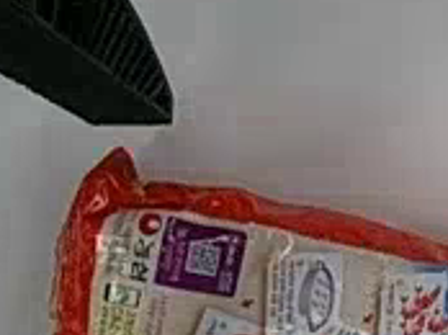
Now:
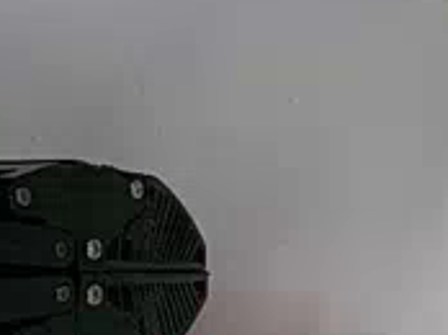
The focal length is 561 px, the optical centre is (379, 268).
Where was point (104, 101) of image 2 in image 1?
[387, 56]
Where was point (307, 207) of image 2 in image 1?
out of view
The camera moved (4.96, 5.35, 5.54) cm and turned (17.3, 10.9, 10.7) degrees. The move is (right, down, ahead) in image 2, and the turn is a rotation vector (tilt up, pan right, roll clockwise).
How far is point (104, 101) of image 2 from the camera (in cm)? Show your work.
Same point in image 1: (387, 56)
Lens distortion: small
With the camera's turn undone = (387, 56) rotated by (-17.3, -10.9, -10.7) degrees = (259, 244)
Parallax in x = 259 − 104 = 155 px
Pixels from centre = 259 − 379 = -120 px
Depth = (focal length × move right − pixels from centre × move ahead) ÷ parallax = (561 × 4.96 − (-120) × 5.54) ÷ 155 = (2782.56 − (-664.8)) ÷ 155 = 3447.36 ÷ 155 = 22.2 cm
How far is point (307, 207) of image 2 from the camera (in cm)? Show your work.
Same point in image 1: out of view, so can't triangulate
Depth by eye ≈ 26.4 cm
